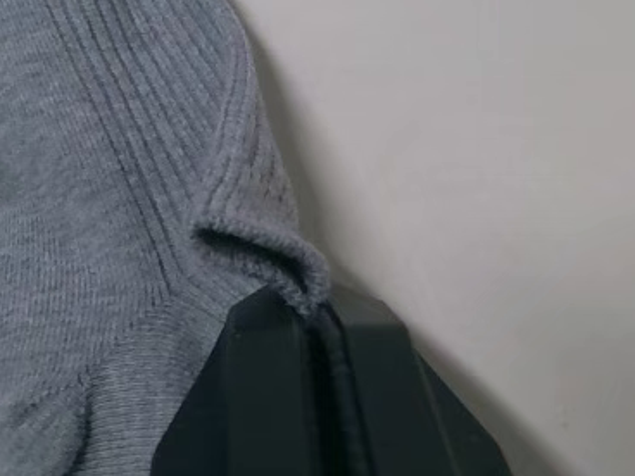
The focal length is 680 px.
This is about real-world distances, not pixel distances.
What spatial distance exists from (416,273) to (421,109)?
0.095ft

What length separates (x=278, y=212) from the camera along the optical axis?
99mm

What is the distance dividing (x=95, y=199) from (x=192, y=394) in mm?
54

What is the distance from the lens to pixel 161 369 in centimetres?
9.6

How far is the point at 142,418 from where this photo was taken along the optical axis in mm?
94

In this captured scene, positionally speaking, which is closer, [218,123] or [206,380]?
[206,380]

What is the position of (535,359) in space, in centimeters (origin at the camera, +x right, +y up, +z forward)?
(3.0, -1.7, 9.8)

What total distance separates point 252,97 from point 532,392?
6.1 cm

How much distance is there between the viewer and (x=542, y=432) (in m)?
0.094

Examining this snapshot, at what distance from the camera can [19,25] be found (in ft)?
0.443

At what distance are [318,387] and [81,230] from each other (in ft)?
0.185

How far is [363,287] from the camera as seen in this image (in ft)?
0.357

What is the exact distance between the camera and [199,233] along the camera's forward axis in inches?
3.90

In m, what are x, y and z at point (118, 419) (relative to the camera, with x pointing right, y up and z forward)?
(-0.028, -0.026, 0.095)

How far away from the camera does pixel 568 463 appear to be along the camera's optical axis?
0.093m

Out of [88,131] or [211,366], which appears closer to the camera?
[211,366]

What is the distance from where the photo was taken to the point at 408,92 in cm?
11.9

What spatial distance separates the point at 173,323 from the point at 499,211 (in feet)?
0.171

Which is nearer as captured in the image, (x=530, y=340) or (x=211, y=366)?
(x=211, y=366)

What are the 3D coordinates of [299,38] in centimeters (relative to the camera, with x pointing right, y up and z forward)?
(-0.4, 3.9, 13.2)

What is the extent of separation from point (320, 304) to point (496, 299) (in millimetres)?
32
